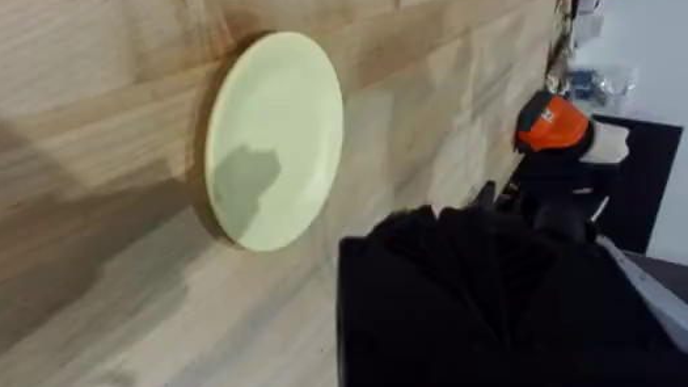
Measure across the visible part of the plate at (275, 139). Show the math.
True span ≈ 11.5 cm
Edge pixels: (261, 250), (287, 32)
Apparent span = √((287 - 261)² + (250 - 32)²) = 220 px
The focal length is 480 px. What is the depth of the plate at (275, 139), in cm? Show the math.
Depth = focal length × true span / apparent span = 480 × 11.5 / 220 = 25.1 cm
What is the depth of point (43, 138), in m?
0.15
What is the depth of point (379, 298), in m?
0.14
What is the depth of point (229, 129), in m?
0.22
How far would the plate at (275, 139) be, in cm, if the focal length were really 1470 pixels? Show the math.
Depth = focal length × true span / apparent span = 1470 × 11.5 / 220 = 76.8 cm
